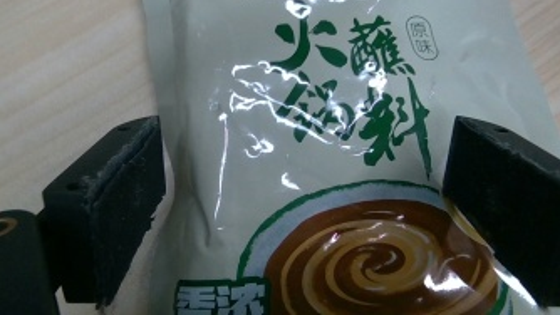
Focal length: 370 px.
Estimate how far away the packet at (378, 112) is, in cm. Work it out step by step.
True size ≈ 12.4 cm
Endpoints: (160, 114), (549, 112)
Apparent size = √((549 − 160)² + (114 − 112)²) = 389 px
Depth = focal length × true size / apparent size = 370 × 12.4 / 389 = 11.8 cm
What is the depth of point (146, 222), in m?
0.08
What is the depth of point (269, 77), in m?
0.11
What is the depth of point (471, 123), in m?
0.08
